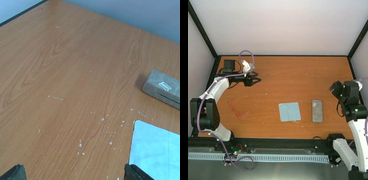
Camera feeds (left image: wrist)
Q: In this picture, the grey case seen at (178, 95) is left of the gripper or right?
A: Right.
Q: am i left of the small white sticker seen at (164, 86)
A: Yes.
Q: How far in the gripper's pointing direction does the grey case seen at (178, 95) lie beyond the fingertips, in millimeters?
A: Around 325 mm.
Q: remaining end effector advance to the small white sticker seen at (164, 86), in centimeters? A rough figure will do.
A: Around 35 cm.
